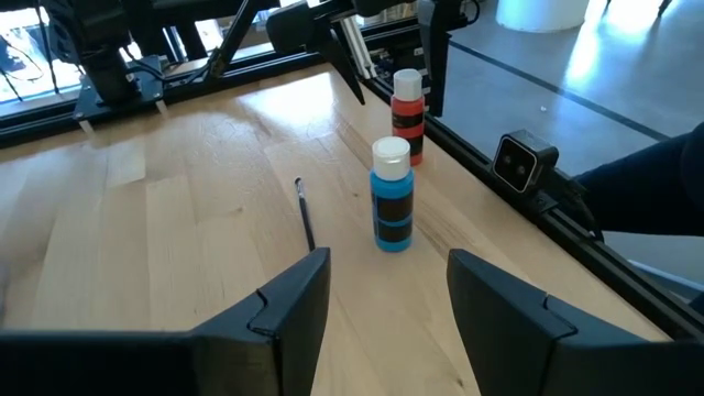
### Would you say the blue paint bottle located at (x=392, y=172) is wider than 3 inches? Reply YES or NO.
NO.

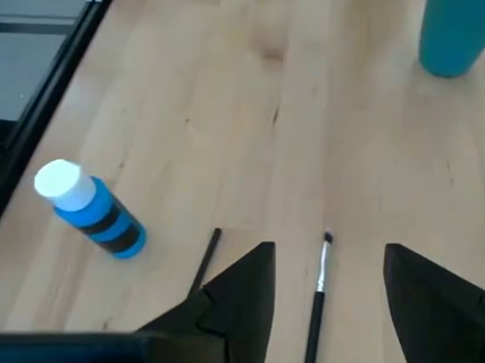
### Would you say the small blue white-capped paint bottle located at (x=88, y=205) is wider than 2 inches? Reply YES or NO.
NO.

